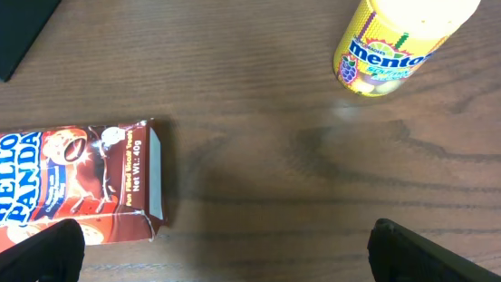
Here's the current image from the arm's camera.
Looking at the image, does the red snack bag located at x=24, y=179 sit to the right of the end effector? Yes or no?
No.
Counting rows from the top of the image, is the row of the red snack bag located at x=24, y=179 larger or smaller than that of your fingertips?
Smaller.
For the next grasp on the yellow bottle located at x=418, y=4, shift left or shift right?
right
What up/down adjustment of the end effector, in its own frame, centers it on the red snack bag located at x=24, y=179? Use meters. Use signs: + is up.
-0.020
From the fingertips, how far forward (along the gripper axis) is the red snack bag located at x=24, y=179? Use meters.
0.066
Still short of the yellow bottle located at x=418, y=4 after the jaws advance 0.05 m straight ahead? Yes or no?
Yes.
